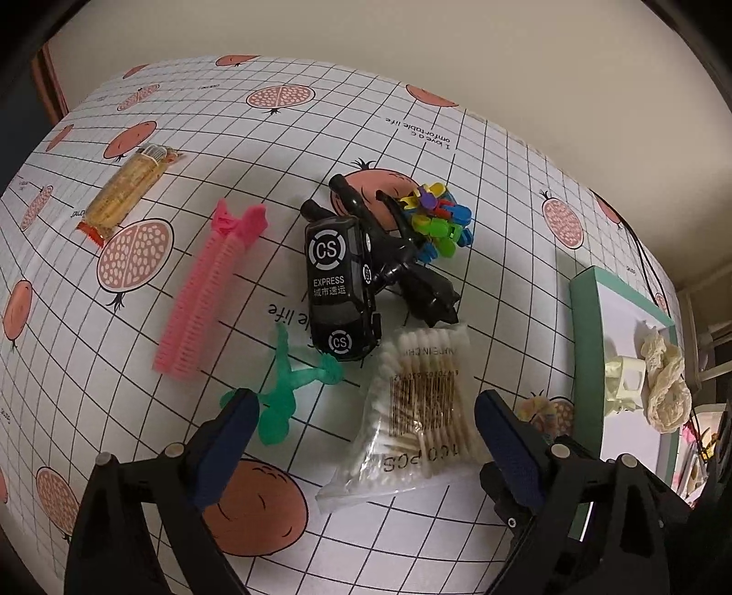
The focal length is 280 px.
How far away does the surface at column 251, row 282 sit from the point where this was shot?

15.2 cm

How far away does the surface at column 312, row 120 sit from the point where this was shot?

20.8 cm

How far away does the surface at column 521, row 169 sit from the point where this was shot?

24.0 cm

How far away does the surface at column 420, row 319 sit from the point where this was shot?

16.2 cm

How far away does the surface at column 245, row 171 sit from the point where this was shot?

17.7 cm

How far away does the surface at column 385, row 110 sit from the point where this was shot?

23.0 cm

